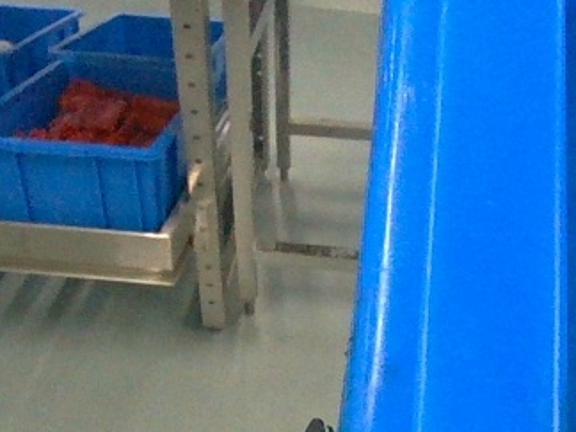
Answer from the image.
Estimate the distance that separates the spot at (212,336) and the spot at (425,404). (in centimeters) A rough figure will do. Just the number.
154
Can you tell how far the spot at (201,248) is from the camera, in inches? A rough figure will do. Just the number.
57
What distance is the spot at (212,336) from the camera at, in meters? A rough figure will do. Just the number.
1.58
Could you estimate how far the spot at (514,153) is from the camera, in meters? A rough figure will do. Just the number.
0.08
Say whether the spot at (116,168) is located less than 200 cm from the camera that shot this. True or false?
True
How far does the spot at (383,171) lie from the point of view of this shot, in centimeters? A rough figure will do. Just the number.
9
